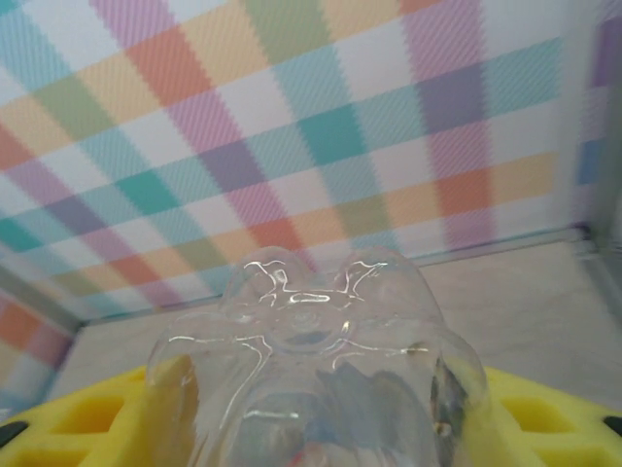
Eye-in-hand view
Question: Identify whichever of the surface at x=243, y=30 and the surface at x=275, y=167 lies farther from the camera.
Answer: the surface at x=275, y=167

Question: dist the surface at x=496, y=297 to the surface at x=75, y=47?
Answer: 72.4 centimeters

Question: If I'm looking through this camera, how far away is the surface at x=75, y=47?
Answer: 50.1 centimeters

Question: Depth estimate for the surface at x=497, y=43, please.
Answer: 46.7 centimeters

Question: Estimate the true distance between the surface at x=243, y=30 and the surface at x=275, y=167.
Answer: 21.2 centimeters

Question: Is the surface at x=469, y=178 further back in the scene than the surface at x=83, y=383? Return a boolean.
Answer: false

